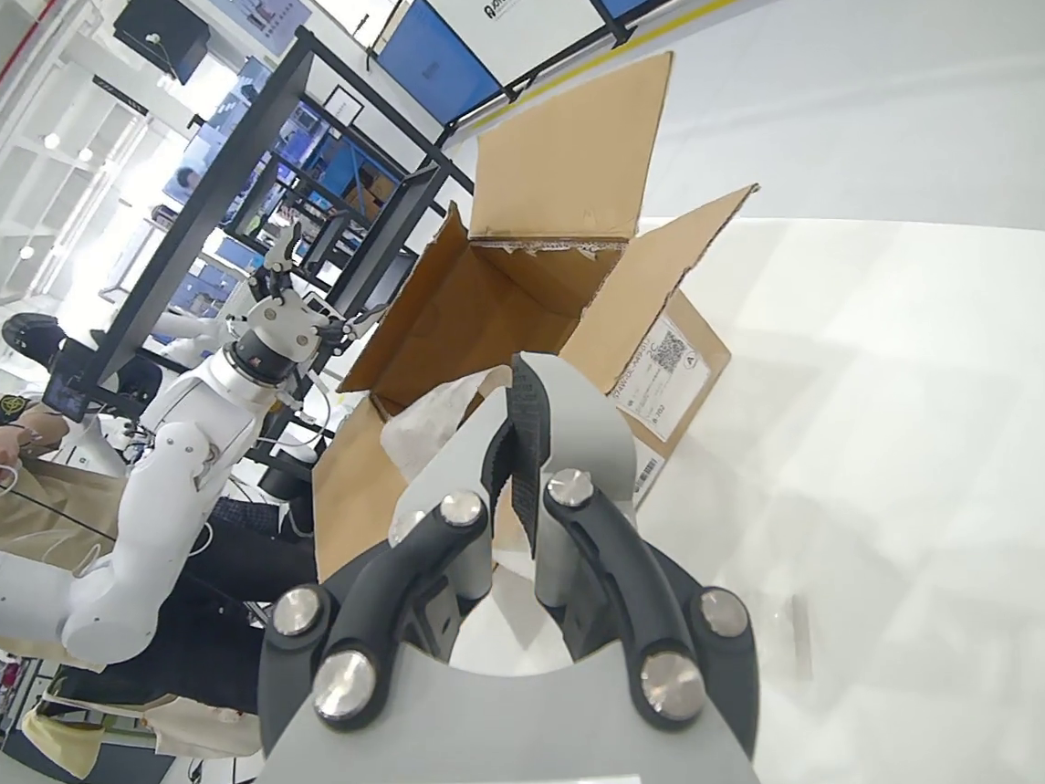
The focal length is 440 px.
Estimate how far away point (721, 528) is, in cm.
32.8
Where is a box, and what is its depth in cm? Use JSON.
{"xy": [561, 249], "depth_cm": 39.0}
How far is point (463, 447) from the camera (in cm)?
10.3
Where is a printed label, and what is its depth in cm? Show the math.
Position in the image: (666, 373)
Endpoints: (636, 418), (688, 342)
Apparent size = sqrt((688 - 636)**2 + (418 - 342)**2) = 92 px
Actual size ~ 7.4 cm
Depth = focal length * actual size / apparent size = 440 * 7.4 / 92 = 35.4 cm
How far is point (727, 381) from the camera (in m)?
0.38
